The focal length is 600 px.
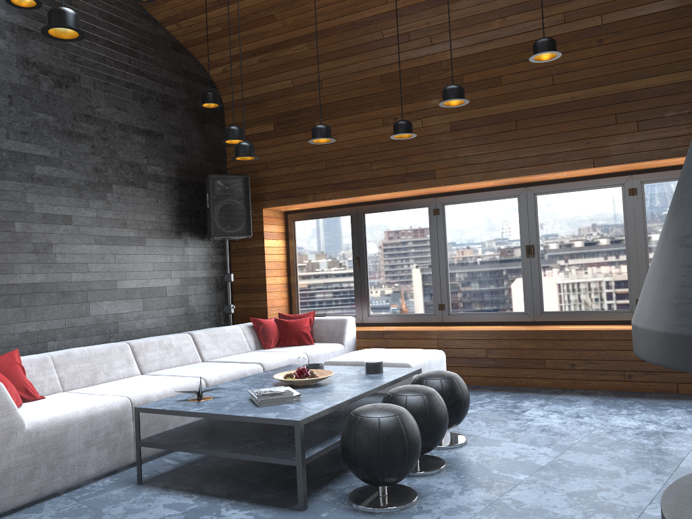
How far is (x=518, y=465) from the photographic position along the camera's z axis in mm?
3372

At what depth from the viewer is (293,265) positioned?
24.1 feet

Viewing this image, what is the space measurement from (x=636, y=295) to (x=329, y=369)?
3054 mm

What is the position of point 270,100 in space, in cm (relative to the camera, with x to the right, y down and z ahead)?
(-87, -183, 696)

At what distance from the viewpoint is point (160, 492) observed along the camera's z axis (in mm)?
3219

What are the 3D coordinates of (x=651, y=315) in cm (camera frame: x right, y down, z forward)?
(77, 15, 152)

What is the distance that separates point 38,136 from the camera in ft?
16.7

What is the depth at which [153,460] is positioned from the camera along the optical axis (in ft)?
12.6

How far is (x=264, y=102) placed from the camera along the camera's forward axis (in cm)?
699

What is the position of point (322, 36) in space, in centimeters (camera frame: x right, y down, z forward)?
(-24, -232, 625)

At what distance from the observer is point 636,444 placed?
3649mm

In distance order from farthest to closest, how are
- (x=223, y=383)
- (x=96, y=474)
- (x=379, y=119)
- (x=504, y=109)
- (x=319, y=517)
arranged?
(x=379, y=119), (x=504, y=109), (x=223, y=383), (x=96, y=474), (x=319, y=517)

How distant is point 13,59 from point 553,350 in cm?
526

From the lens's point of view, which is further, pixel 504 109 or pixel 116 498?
pixel 504 109

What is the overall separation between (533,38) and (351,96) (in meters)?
1.93

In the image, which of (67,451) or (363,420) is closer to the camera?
(363,420)

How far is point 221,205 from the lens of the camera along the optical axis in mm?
6488

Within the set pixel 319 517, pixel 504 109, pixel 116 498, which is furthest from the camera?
pixel 504 109

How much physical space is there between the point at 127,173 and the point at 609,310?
4836mm

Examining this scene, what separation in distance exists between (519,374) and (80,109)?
4.72m

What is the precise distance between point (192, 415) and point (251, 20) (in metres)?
4.46

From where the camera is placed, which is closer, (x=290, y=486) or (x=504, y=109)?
(x=290, y=486)

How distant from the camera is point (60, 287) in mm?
5186
